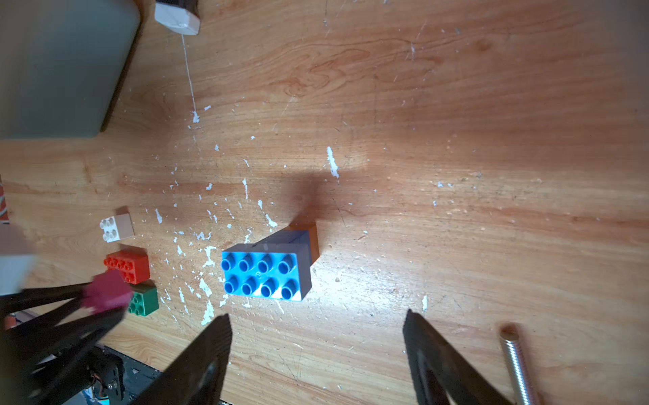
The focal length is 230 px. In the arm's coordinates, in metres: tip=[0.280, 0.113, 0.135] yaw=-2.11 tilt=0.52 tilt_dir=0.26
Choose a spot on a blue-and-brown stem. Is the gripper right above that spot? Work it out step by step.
Blue-and-brown stem: pixel (313, 237)
Where the gripper would land: (369, 242)
Error right in the picture ≈ -0.052 m
Error up in the picture ≈ 0.001 m
Picture right, in the arm's axes = (cos(yaw), sin(yaw)) = (cos(-2.11), sin(-2.11)) = (-0.513, -0.858)
Picture up, in the arm's axes = (-sin(yaw), cos(yaw)) = (0.858, -0.513)
Move = error right * picture right + error up * picture up = -0.052 * (-0.513, -0.858) + 0.001 * (0.858, -0.513) = (0.028, 0.044) m
Target = tip + move = (0.280, 0.113) + (0.028, 0.044) = (0.308, 0.157) m
Length of the move = sqrt(0.028^2 + 0.044^2) = 0.052 m
Lined up (within 0.02 m)? 0.052 >= 0.02, so no
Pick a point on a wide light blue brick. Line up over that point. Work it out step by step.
Wide light blue brick: pixel (263, 274)
Where the gripper would land: (369, 242)
Error right in the picture ≈ -0.060 m
Error up in the picture ≈ -0.008 m
Picture right, in the arm's axes = (cos(yaw), sin(yaw)) = (cos(-2.11), sin(-2.11)) = (-0.513, -0.858)
Picture up, in the arm's axes = (-sin(yaw), cos(yaw)) = (0.858, -0.513)
Move = error right * picture right + error up * picture up = -0.060 * (-0.513, -0.858) + (-0.008) * (0.858, -0.513) = (0.024, 0.056) m
Target = tip + move = (0.280, 0.113) + (0.024, 0.056) = (0.304, 0.169) m
Length of the move = sqrt(0.024^2 + 0.056^2) = 0.061 m
Lined up before the move (within 0.02 m)? 0.061 >= 0.02, so no
